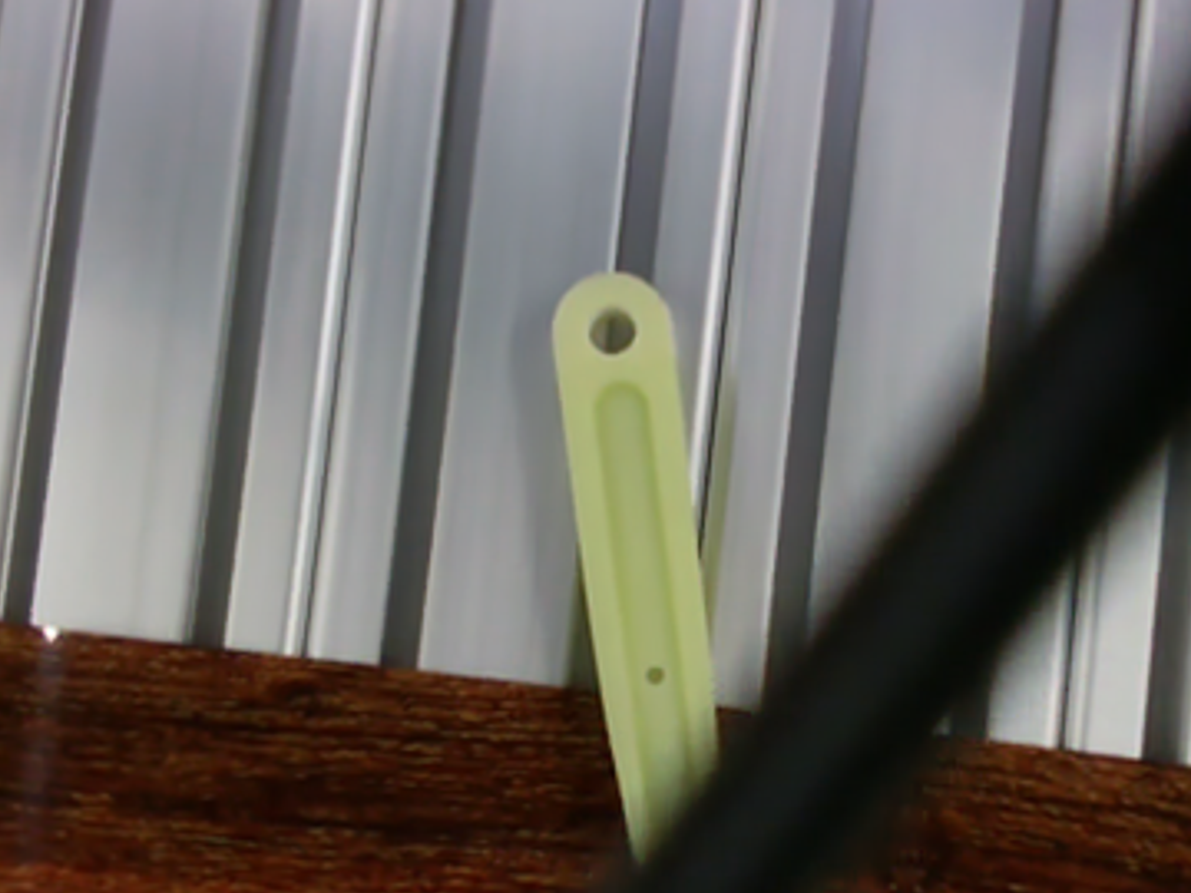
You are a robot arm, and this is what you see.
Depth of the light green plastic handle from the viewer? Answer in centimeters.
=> About 30cm
